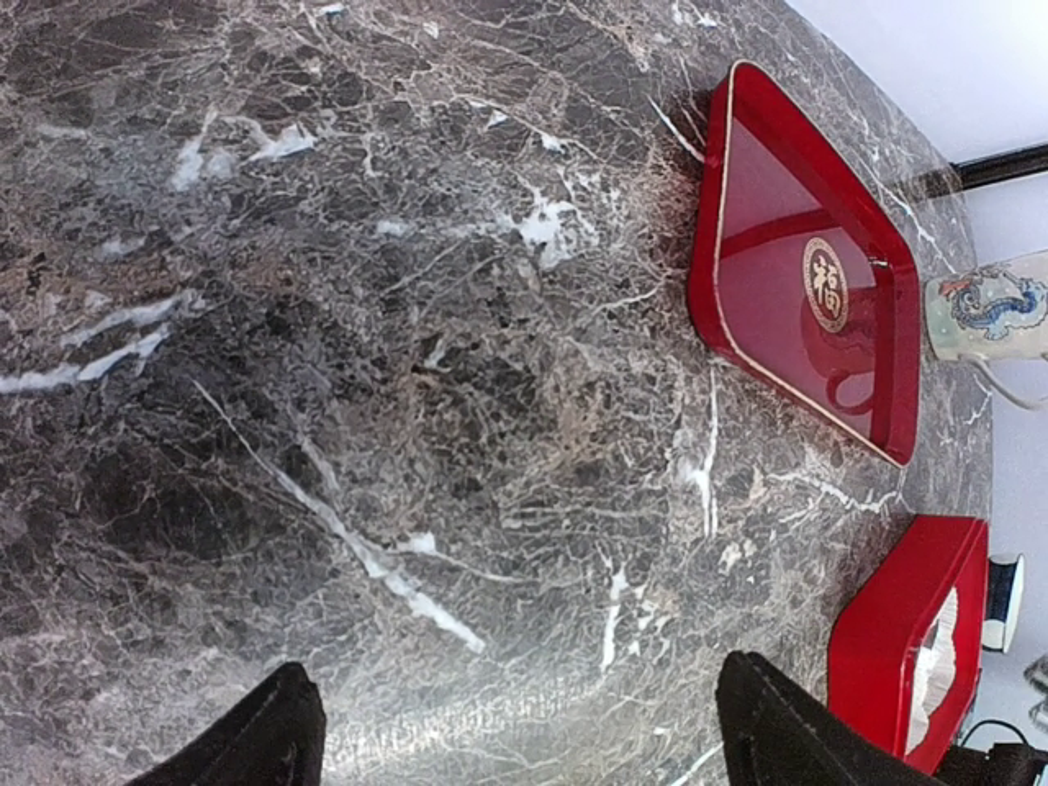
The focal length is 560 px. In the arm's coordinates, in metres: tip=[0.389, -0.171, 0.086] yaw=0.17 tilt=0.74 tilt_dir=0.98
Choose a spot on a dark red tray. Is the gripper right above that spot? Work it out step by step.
Dark red tray: at (803, 285)
Spot straight below the gripper: (390, 603)
Gap right in the image ≈ 0.220 m
Gap up in the image ≈ 0.126 m
Image right, in the arm's axes = (cos(yaw), sin(yaw)) = (cos(0.17), sin(0.17)) = (0.986, 0.169)
Image up, in the arm's axes = (-sin(yaw), cos(yaw)) = (-0.169, 0.986)
Move = gap right × image right + gap up × image up = 0.220 × (0.986, 0.169) + 0.126 × (-0.169, 0.986) = (0.196, 0.161) m
Target = tip + move = (0.389, -0.171) + (0.196, 0.161) = (0.585, -0.010) m
Length of the move = √(0.196² + 0.161²) = 0.254 m
Lined up (within 0.02 m)? 0.254 ≥ 0.02, so no
